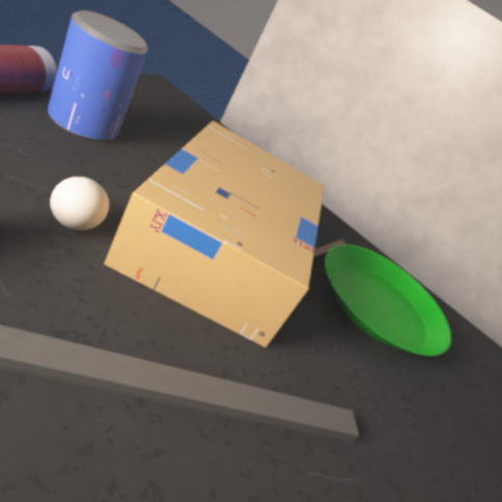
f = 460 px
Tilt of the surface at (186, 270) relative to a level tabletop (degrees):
90 degrees
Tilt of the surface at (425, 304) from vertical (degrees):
47 degrees
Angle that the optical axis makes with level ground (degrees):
31 degrees
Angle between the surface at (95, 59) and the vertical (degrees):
0 degrees
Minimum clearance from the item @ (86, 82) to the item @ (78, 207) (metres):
0.125m
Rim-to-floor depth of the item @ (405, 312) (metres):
0.017m
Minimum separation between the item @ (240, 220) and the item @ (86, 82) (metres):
0.086m
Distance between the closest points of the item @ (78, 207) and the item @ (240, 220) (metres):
0.020m
